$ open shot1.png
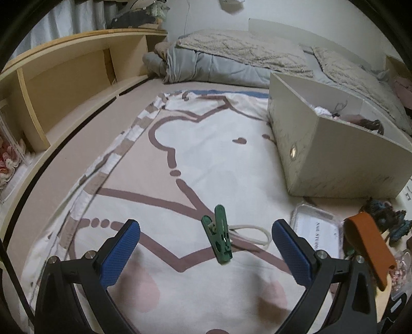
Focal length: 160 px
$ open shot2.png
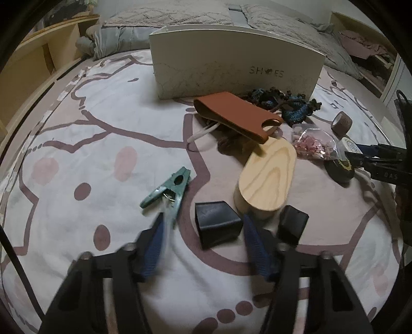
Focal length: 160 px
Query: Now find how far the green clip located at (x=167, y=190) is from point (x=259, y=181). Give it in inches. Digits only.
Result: 3
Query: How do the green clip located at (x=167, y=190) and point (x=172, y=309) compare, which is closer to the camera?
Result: point (x=172, y=309)
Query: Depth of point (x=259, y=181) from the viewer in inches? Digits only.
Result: 5
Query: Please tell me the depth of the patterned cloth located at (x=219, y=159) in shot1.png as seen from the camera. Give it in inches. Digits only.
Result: 9
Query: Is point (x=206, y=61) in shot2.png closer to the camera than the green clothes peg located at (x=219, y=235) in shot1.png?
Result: nope
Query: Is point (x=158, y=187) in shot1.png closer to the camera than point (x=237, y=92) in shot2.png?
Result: yep
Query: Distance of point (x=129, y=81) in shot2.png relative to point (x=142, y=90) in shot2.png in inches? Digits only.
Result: 3
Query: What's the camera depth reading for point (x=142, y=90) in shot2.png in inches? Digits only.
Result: 10
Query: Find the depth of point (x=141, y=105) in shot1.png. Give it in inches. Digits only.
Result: 16
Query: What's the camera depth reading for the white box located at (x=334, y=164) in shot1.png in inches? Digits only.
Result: 5
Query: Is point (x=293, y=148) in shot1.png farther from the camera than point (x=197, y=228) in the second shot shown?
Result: yep
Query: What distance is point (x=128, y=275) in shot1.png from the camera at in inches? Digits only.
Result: 4
